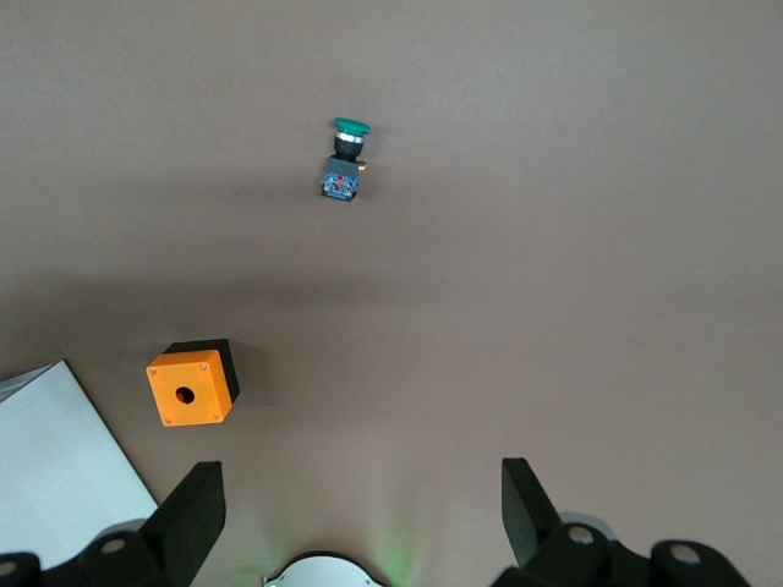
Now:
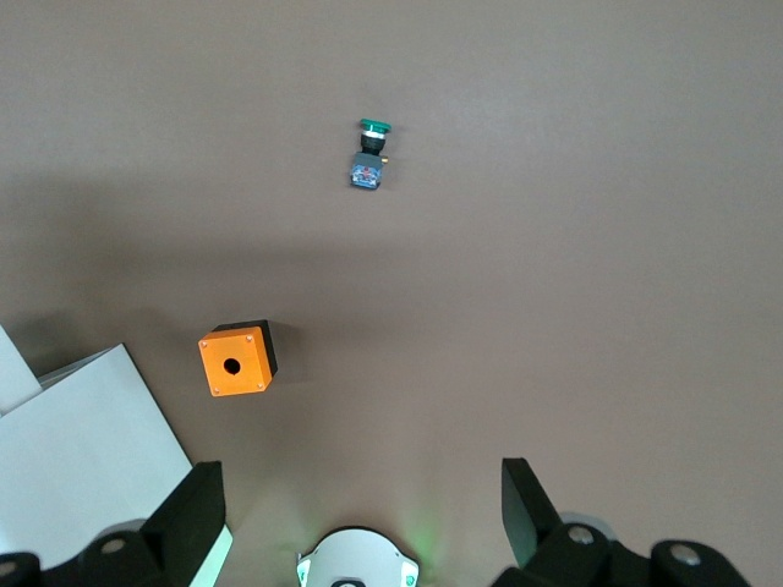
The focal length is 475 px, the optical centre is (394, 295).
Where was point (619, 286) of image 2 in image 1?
[621, 315]
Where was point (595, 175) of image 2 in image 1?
[603, 191]
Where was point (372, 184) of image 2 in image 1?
[347, 195]
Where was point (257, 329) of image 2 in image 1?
[214, 353]
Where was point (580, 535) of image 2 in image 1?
on the gripper
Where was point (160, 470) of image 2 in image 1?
[108, 500]
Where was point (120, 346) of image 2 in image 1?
[61, 363]
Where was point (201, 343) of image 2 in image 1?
[149, 369]
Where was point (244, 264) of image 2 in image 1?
[200, 277]
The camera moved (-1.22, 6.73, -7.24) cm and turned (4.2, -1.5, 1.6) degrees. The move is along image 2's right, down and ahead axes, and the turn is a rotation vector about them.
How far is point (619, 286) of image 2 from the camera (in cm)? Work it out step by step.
In image 1: (621, 315)
Lens distortion: small
With the camera's turn undone = (621, 315) rotated by (-4.2, 1.5, -1.6) degrees = (639, 344)
Parallax in y = 344 - 286 = 58 px
Pixels from centre = 344 - 295 = 49 px
Depth = (focal length * move down - pixels from centre * move ahead) / parallax = (475 * 6.73 - 49 * (-7.24)) / 58 = (3196.75 - (-354.76)) / 58 = 3551.51 / 58 = 61.2 cm
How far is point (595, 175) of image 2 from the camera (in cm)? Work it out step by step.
In image 1: (603, 191)
Lens distortion: small
With the camera's turn undone = (603, 191) rotated by (-4.2, 1.5, -1.6) degrees = (613, 220)
Parallax in y = 220 - 175 = 45 px
Pixels from centre = 220 - 295 = -75 px
Depth = (focal length * move down - pixels from centre * move ahead) / parallax = (475 * 6.73 - (-75) * (-7.24)) / 45 = (3196.75 - 543) / 45 = 2653.75 / 45 = 59.0 cm
